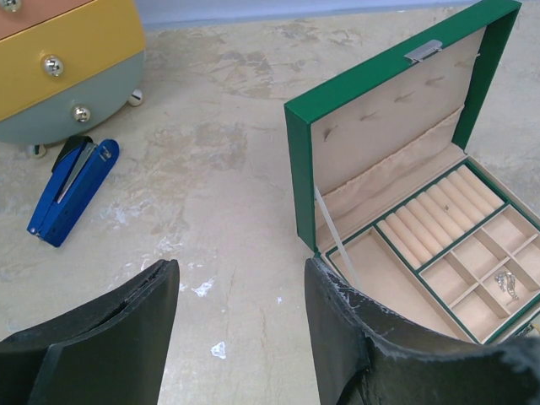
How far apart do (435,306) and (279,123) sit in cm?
31.1

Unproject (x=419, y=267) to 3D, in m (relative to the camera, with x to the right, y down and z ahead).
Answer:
(0.154, 0.066, 0.375)

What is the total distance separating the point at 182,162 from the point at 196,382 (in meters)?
0.274

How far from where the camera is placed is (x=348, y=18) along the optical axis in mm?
634

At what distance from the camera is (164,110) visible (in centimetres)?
53.4

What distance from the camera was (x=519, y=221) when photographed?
406 millimetres

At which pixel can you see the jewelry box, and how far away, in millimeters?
(301, 169), 293 millimeters

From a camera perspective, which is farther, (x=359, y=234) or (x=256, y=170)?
(x=256, y=170)

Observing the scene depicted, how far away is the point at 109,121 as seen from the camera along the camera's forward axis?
523 mm

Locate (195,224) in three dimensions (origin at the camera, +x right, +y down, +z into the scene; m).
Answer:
(-0.094, 0.027, 0.452)

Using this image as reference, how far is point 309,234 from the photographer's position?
363 millimetres

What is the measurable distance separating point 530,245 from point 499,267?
0.190 feet

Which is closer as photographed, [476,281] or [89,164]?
[476,281]

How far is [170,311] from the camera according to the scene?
134mm

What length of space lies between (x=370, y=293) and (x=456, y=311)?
0.086m

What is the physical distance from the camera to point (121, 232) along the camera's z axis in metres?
0.444

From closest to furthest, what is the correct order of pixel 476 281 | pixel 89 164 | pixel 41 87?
pixel 476 281 < pixel 41 87 < pixel 89 164

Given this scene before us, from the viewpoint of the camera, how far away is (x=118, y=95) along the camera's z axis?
0.479 metres
